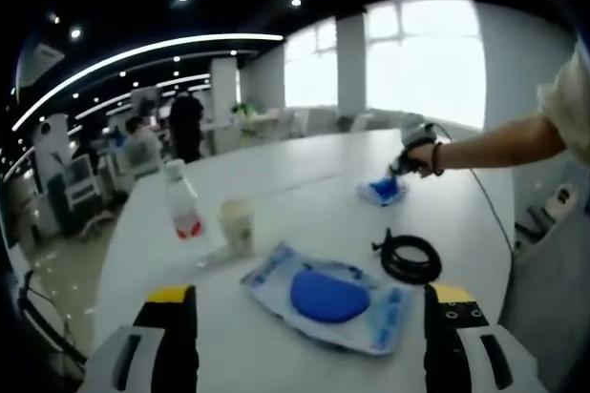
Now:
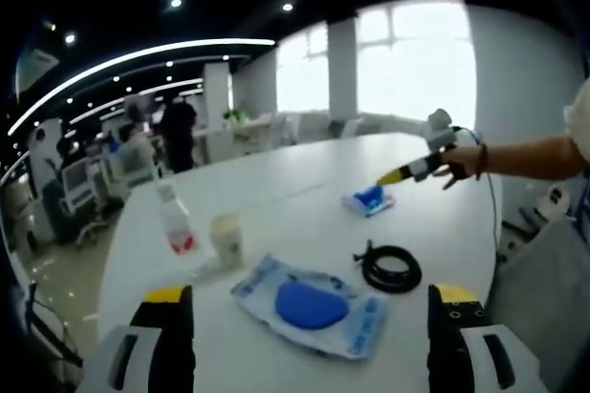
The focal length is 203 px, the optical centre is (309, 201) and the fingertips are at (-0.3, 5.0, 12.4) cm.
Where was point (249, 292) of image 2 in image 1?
[260, 282]
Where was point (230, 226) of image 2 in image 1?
[241, 212]
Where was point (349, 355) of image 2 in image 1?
[373, 350]
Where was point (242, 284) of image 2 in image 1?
[253, 274]
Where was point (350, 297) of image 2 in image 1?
[371, 287]
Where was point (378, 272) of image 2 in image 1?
[398, 262]
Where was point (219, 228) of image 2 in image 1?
[229, 213]
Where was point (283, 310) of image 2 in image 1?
[298, 302]
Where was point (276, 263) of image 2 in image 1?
[290, 252]
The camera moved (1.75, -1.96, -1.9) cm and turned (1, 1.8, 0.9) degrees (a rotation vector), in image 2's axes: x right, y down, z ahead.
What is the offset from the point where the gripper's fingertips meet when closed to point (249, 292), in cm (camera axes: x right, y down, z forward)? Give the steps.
Match in image 1: (260, 282)
Lens distortion: too large to triangulate
Depth ~ 27.6 cm
Right of the camera ~ -9.1 cm
Down from the camera ~ 13.8 cm
Offset = (right, down, depth) - fingertips = (-9.1, 13.8, 27.6) - (-0.3, 5.0, 12.4) = (-8.8, 8.8, 15.2) cm
Would the fingertips close on that exact spot? no
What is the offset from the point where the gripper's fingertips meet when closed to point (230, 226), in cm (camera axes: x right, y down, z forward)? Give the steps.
Match in image 1: (241, 212)
Lens distortion: too large to triangulate
Depth ~ 32.6 cm
Right of the camera ~ -13.4 cm
Down from the camera ~ 4.2 cm
Offset = (right, down, depth) - fingertips = (-13.4, 4.2, 32.6) - (-0.3, 5.0, 12.4) = (-13.1, -0.8, 20.2) cm
Would the fingertips close on that exact spot? no
